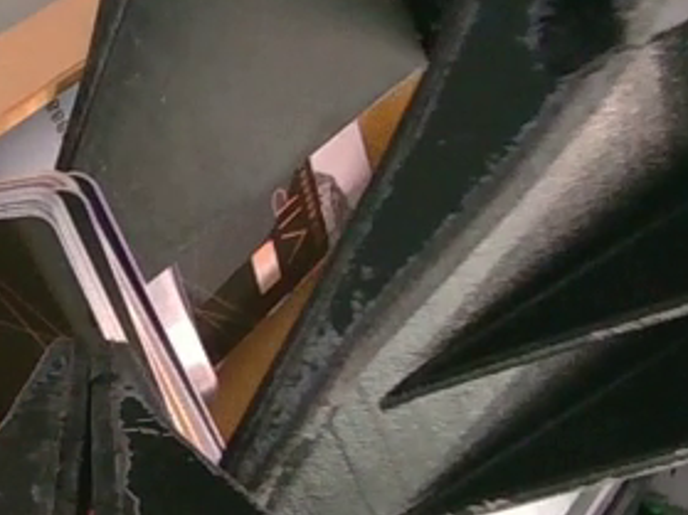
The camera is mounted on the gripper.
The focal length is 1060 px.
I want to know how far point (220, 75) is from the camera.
16.0 cm
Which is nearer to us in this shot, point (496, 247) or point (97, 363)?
point (496, 247)
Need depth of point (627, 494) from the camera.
53.4 cm
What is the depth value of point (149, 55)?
15.1 cm
